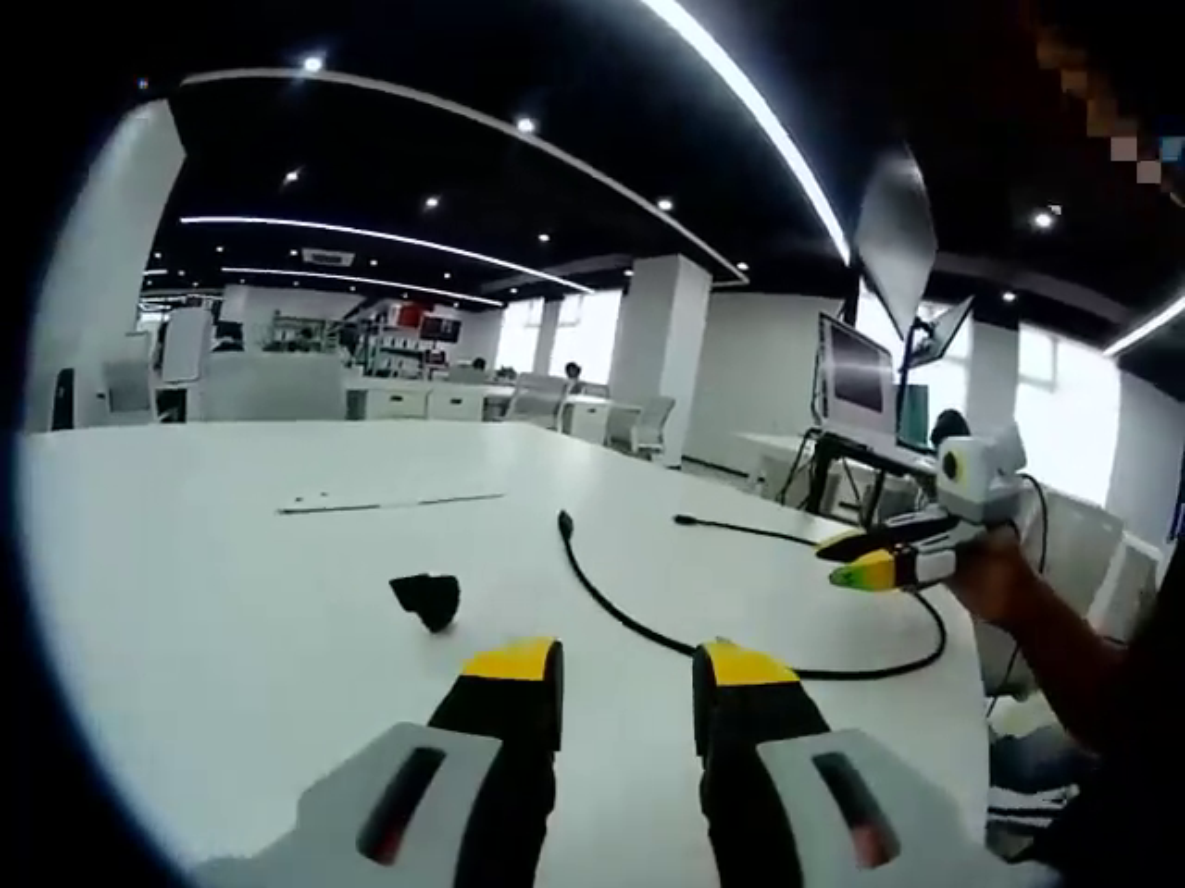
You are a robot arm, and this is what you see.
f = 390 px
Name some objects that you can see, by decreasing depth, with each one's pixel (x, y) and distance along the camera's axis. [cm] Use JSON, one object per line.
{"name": "computer monitor", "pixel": [434, 328], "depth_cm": 486.6}
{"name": "office chair", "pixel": [643, 437], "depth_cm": 382.1}
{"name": "office chair", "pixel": [541, 406], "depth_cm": 278.5}
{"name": "computer monitor", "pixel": [854, 372], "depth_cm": 69.7}
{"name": "small black object", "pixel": [436, 600], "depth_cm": 20.9}

